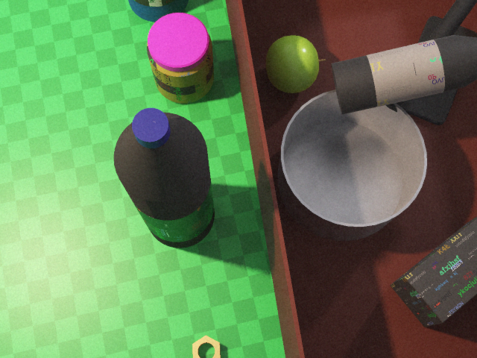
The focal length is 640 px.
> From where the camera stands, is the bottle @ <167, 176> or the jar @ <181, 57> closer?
the bottle
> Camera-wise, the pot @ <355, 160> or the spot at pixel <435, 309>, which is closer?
the spot at pixel <435, 309>
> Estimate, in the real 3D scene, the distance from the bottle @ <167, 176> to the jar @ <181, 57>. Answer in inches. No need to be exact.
10 inches
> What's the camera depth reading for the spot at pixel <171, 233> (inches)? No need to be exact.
28 inches
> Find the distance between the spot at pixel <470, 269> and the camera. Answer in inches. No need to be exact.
29 inches
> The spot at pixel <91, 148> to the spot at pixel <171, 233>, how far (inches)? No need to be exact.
8 inches
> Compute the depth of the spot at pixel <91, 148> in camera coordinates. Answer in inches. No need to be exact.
33 inches
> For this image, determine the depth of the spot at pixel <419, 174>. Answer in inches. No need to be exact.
30 inches
